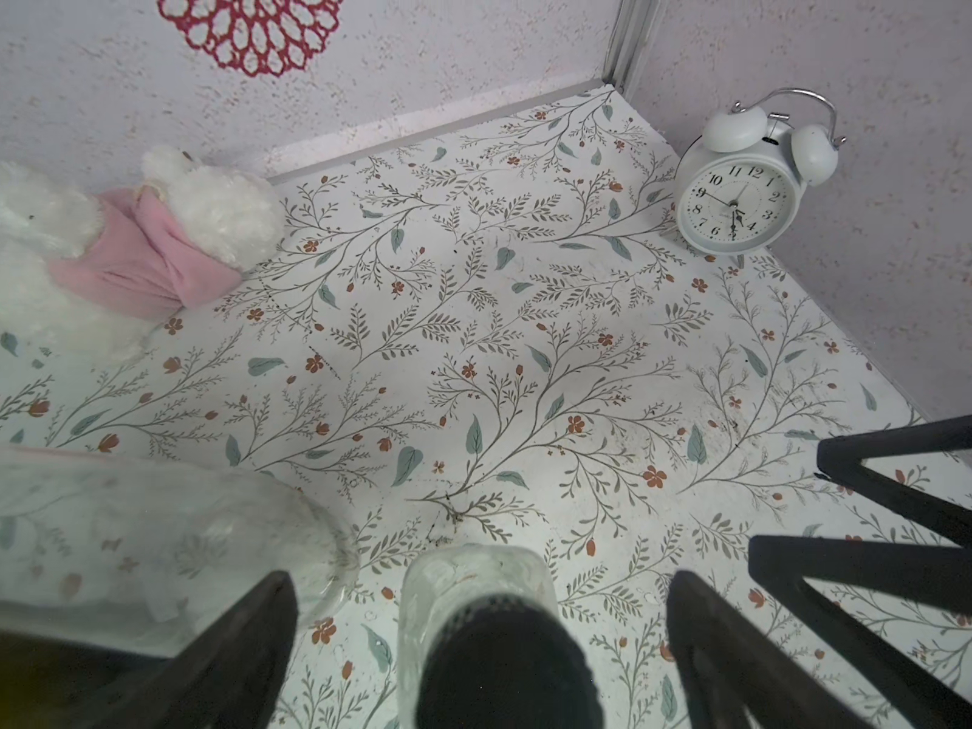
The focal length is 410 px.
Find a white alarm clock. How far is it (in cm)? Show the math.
Location: (747, 171)
Opposite edges: (705, 127), (798, 205)
Apparent size = √((798 − 705)² + (205 − 127)²) = 121 px
Physical size ≈ 10.5 cm
Distance = focal length × physical size ÷ apparent size = 410 × 10.5 ÷ 121 = 35.6 cm
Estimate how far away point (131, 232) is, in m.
0.296
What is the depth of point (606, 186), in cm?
48.0
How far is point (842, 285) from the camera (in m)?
0.451
